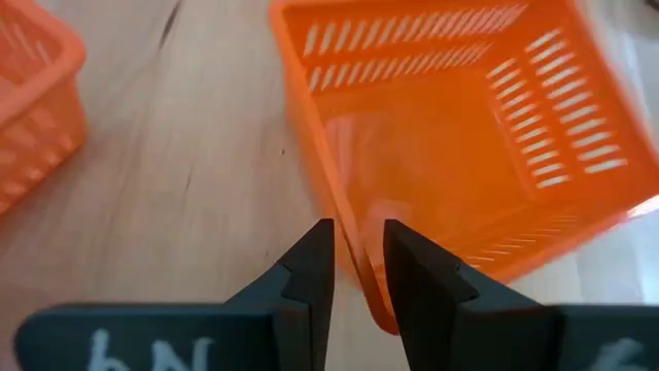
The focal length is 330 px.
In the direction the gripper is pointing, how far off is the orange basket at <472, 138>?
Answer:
~3.9 inches
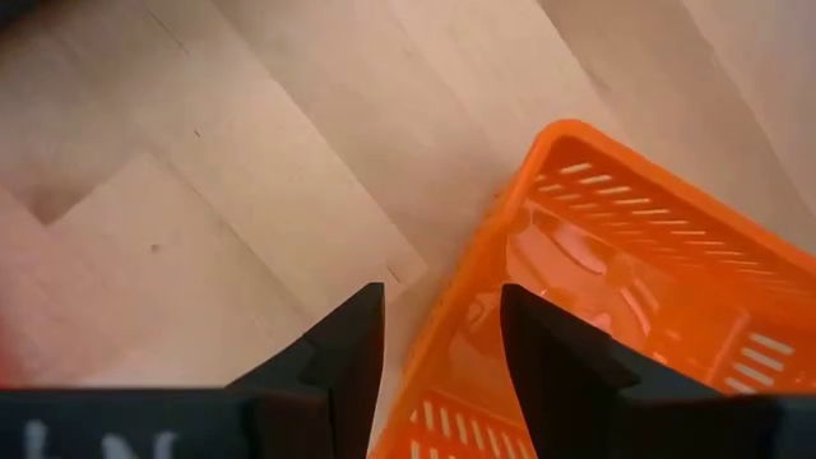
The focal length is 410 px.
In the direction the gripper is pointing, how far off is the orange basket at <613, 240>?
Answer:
~2.1 inches
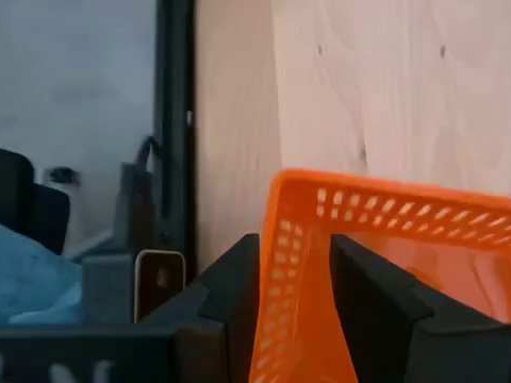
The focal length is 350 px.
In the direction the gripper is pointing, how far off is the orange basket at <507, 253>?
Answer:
~2.2 inches
